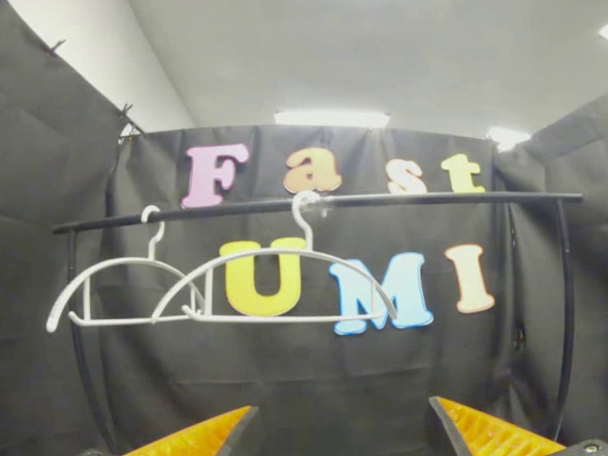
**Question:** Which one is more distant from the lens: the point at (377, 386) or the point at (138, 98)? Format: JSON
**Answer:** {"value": "point at (138, 98)"}

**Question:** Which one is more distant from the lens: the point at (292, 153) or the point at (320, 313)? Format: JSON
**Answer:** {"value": "point at (292, 153)"}

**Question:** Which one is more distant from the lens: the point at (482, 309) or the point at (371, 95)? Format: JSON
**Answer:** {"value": "point at (371, 95)"}

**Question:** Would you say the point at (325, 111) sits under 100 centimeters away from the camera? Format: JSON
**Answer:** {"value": false}

